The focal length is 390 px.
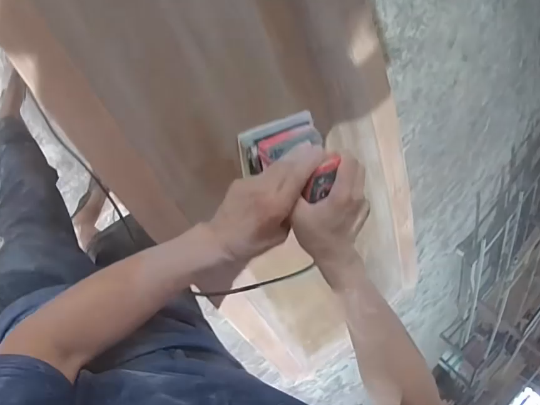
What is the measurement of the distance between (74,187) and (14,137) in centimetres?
49.0

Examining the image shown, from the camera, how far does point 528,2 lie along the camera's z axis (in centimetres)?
198.4

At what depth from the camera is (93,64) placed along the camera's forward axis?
1.197ft

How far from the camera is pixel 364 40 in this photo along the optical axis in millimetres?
547

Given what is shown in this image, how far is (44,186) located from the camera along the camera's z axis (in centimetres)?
56.4

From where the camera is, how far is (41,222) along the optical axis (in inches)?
19.32

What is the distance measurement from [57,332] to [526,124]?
141.51 inches

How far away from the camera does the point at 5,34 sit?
299 mm

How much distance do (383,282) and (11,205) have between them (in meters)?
0.838

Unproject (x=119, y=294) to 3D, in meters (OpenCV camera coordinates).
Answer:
(-0.138, 0.089, 0.335)

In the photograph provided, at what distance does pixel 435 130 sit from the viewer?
6.486 feet

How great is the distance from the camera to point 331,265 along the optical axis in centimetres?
46.3

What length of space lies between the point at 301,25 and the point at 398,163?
365 mm

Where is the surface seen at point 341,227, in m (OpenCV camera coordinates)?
(0.084, 0.029, 0.448)

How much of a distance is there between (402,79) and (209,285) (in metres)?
1.407

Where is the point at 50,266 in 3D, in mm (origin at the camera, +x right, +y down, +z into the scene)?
(-293, 95, 460)

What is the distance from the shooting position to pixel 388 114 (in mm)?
650
